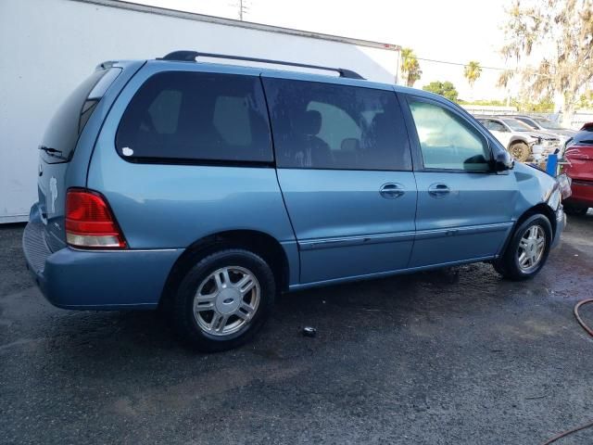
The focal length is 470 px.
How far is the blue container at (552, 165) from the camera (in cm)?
608.6
